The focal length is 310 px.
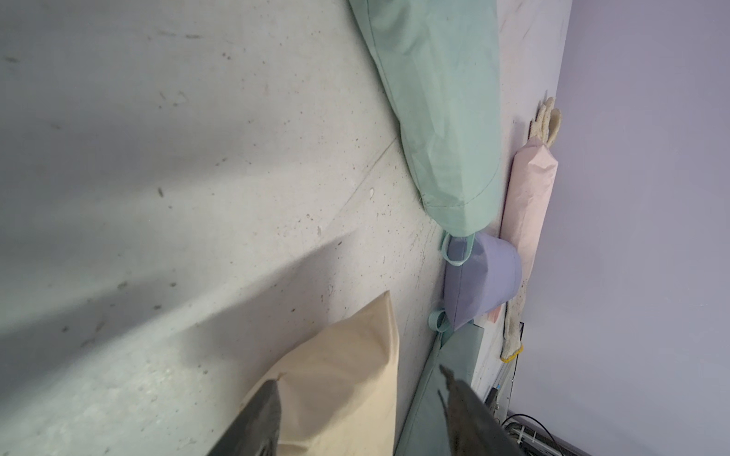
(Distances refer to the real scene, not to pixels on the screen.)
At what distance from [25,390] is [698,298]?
0.82m

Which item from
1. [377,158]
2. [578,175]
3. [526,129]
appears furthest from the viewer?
[578,175]

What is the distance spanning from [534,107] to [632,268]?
39.3cm

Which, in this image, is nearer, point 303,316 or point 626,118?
point 303,316

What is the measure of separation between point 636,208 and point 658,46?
0.830 ft

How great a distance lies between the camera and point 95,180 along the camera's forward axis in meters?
0.08

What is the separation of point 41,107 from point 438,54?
0.412 ft

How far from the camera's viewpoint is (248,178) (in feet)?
0.37

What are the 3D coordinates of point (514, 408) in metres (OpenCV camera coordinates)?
(0.396, 0.446, 0.828)

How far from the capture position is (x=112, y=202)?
85mm

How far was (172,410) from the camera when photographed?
0.365ft

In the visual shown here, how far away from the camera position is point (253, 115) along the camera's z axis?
4.33 inches

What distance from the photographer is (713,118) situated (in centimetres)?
47.8

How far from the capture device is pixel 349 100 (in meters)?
0.15

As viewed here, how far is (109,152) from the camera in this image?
0.269 ft

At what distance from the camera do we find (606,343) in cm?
65.7

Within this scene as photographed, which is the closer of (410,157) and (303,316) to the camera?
(303,316)

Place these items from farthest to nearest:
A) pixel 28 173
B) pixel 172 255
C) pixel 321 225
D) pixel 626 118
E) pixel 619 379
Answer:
pixel 619 379 → pixel 626 118 → pixel 321 225 → pixel 172 255 → pixel 28 173

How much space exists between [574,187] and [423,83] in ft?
2.03

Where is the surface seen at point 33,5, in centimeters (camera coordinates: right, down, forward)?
(-7.1, -4.4, 6.7)

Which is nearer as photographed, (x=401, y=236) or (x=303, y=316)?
(x=303, y=316)

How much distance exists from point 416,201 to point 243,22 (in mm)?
145

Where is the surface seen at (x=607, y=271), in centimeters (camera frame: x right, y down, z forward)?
(48.5, 8.1, 61.9)
